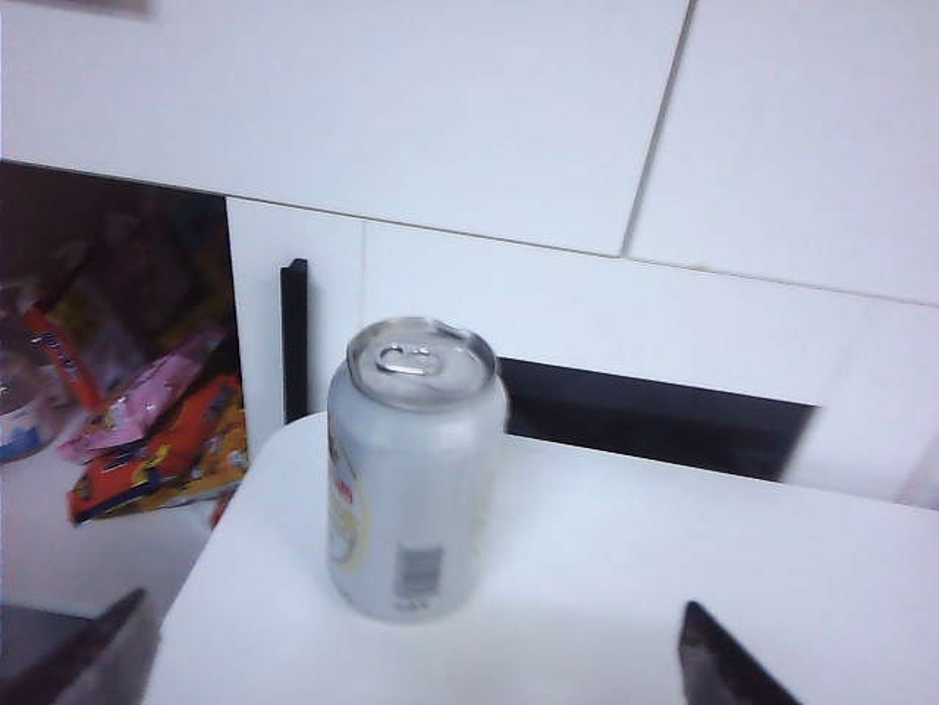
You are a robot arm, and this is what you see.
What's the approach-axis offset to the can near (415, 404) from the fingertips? Approximately 111 millimeters.
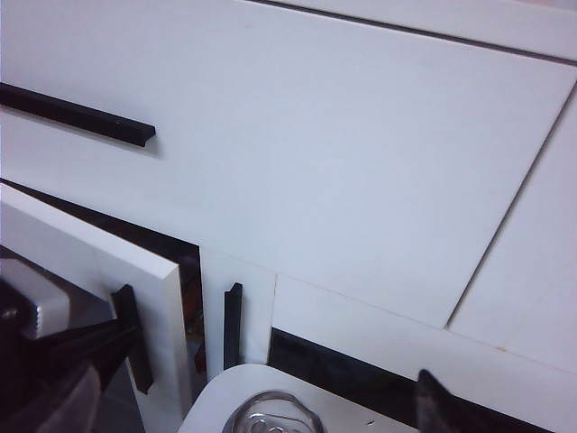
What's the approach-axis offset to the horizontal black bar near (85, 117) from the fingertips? Approximately 203 millimeters.
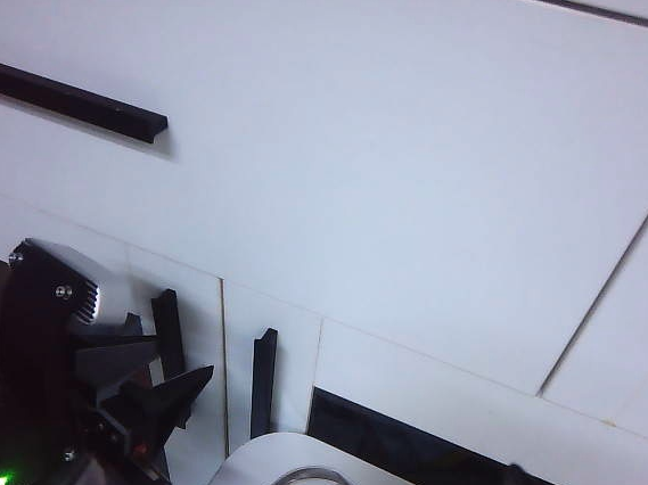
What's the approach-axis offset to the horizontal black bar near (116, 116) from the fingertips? Approximately 192 millimeters.
